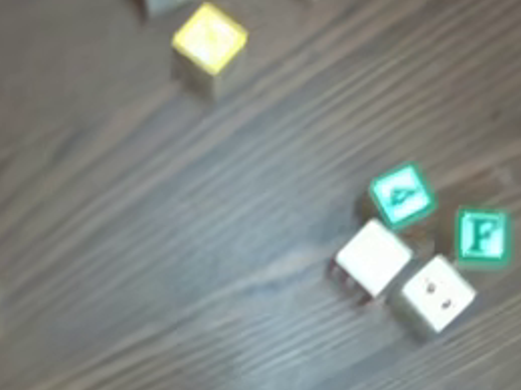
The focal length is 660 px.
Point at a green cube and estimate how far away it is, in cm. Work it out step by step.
Position in the image: (401, 191)
Endpoints: (376, 209), (427, 184)
Span in the image = sqrt((427 - 376)**2 + (209 - 184)**2) = 57 px
Actual span ~ 3.2 cm
Depth = focal length * actual span / span in the image = 660 * 3.2 / 57 = 37.1 cm
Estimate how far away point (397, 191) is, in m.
0.353
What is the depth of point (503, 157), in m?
0.398
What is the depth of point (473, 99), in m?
0.401
